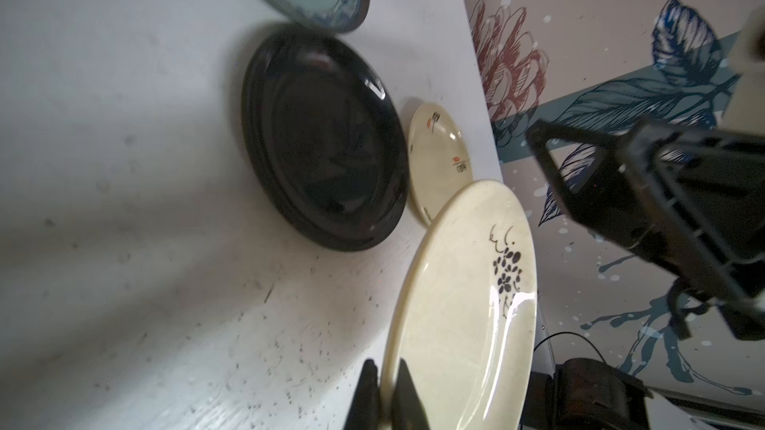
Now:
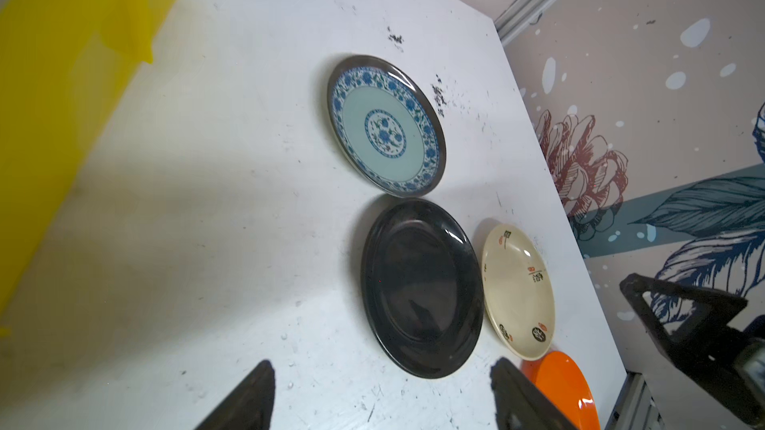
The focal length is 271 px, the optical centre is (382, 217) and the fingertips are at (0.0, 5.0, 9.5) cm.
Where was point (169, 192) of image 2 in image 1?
out of view
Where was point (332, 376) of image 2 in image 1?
[209, 248]
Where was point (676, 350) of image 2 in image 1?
[573, 200]
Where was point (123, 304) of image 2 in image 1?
out of view
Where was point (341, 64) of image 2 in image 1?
out of view
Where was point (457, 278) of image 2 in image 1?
[378, 134]
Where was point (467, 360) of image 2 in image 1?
[390, 234]
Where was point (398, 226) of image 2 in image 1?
[300, 58]
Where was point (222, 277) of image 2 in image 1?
out of view
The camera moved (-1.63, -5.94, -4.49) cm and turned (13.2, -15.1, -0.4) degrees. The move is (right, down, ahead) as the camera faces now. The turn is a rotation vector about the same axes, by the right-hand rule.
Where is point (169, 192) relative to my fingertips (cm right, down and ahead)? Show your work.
In image 1: out of view, so can't triangulate
Depth: about 16.9 cm
Right of the camera = (x - centre x) * depth / focal length = (169 - 382) * 16.9 / 271 = -13.3 cm
Down from the camera = (y - centre y) * depth / focal length = (192 - 217) * 16.9 / 271 = -1.6 cm
Offset = (right, down, depth) - fingertips = (-13.3, -1.6, 16.9) - (0.0, 5.0, 9.5) = (-13.3, -6.6, 7.4) cm
Would the fingertips close on that exact spot? no
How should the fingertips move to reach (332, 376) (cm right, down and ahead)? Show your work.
In image 1: (209, 248)
Lens distortion: small, but non-square pixels can throw off triangulation
Depth: about 19.5 cm
Right of the camera: about -3.6 cm
Down from the camera: about 10.7 cm
Offset = (right, down, depth) - fingertips = (-3.6, 10.7, 19.5) - (0.0, 5.0, 9.5) = (-3.6, 5.7, 10.0) cm
Would the fingertips close on that exact spot? no
